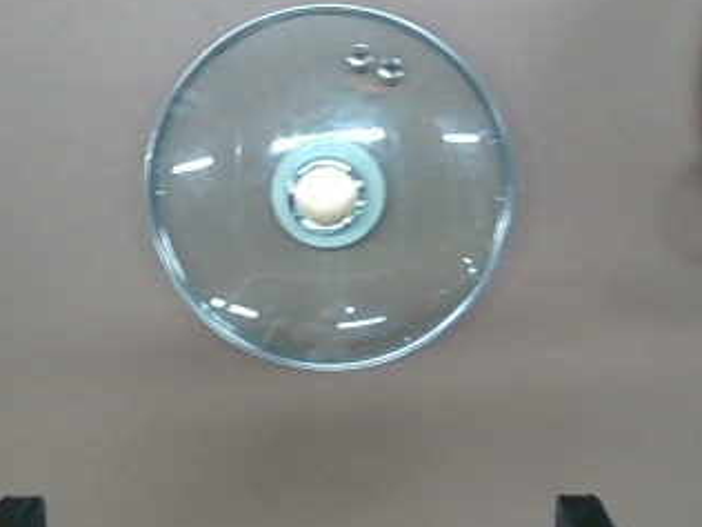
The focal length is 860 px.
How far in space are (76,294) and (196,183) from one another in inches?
4.32

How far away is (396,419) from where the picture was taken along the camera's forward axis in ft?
1.941

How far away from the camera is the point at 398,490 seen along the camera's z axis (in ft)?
1.969

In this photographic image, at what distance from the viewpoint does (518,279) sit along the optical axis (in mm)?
576

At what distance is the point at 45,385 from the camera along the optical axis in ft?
1.924

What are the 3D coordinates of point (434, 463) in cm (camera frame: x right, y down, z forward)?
(5.7, 13.5, 59.7)

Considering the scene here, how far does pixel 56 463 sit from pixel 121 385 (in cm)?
7.0

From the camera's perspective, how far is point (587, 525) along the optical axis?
0.138m

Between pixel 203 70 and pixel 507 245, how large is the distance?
230mm

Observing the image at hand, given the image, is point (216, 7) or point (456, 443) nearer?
point (216, 7)

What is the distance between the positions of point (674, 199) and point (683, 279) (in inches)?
2.14

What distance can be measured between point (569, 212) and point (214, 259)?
23.7cm

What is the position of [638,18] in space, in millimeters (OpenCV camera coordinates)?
(187, -159, 546)

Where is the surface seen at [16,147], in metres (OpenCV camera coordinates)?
(-0.218, -0.076, 0.558)

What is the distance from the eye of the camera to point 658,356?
585 mm

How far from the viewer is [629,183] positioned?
0.565 metres

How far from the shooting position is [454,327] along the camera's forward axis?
0.581 meters

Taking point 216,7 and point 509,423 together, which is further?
point 509,423

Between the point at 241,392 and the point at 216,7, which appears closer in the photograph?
the point at 216,7

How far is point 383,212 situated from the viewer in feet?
1.857

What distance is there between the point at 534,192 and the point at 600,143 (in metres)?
0.054
